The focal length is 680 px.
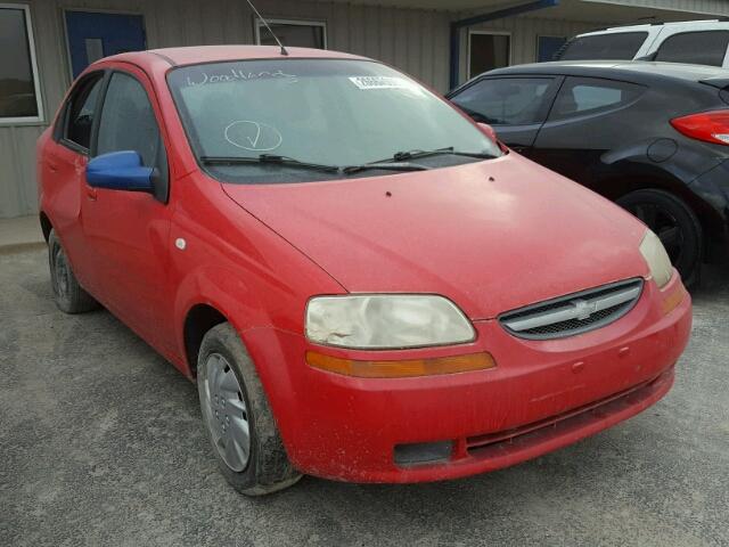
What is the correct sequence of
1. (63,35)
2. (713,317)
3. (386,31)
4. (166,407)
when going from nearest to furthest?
(166,407), (713,317), (63,35), (386,31)

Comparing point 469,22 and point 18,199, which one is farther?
point 469,22

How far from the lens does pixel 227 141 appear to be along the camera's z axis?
276 centimetres

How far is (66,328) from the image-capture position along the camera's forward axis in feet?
14.0

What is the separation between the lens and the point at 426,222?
237 cm

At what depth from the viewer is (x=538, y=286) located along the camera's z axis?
2133mm

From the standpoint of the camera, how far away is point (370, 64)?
3.59m

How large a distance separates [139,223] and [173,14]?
20.3ft

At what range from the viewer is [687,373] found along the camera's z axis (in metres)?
3.45

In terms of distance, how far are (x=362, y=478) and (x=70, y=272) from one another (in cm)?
301

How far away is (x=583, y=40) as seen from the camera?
757 cm

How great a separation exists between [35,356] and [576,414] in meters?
3.02

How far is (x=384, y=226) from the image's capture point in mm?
2316

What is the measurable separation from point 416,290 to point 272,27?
25.9 feet

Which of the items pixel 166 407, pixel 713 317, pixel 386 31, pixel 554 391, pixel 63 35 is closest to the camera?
pixel 554 391

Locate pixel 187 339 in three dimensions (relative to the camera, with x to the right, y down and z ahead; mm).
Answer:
(-698, 258, 2682)

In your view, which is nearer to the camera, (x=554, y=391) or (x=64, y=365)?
(x=554, y=391)

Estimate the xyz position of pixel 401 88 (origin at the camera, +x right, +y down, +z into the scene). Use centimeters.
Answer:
(19, -94, 345)

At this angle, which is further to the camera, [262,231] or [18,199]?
[18,199]

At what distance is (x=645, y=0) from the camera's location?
1131cm

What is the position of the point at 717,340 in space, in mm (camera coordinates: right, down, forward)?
(2003, 379, 3869)

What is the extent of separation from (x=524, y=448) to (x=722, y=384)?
1.72 m

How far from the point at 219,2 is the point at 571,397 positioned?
7.87 m
